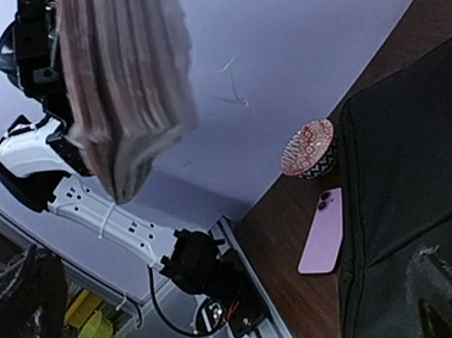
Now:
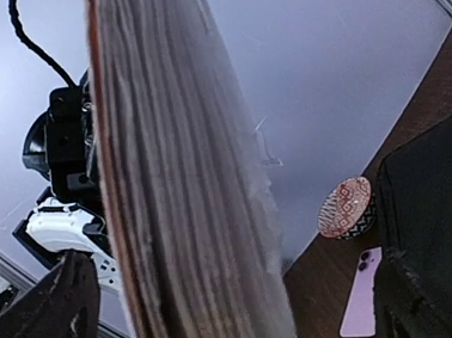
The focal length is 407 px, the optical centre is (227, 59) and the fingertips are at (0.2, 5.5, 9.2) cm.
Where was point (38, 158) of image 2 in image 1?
[8, 58]
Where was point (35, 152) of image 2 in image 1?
[6, 54]
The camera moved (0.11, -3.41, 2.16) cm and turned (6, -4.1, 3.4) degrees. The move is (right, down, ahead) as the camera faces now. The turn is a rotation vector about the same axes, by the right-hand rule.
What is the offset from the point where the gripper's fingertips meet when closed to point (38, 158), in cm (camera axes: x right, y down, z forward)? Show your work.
Same point in image 1: (8, 58)
Lens distortion: too large to triangulate
Estimated depth ≈ 29.0 cm
Right of the camera ≈ -14.8 cm
Down from the camera ≈ 7.8 cm
From the fingertips = (right, down, depth) − fingertips = (-14.8, 7.8, 29.0) − (0.2, 5.5, 9.2) = (-15.0, 2.3, 19.8) cm
Would closing now pinch that exact spot? no
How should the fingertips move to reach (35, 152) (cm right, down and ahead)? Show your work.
Same point in image 1: (6, 54)
Lens distortion: too large to triangulate
Estimated depth ≈ 29.1 cm
Right of the camera ≈ -15.2 cm
Down from the camera ≈ 7.3 cm
From the fingertips = (right, down, depth) − fingertips = (-15.2, 7.3, 29.1) − (0.2, 5.5, 9.2) = (-15.4, 1.8, 19.9) cm
Would closing now pinch that exact spot? no
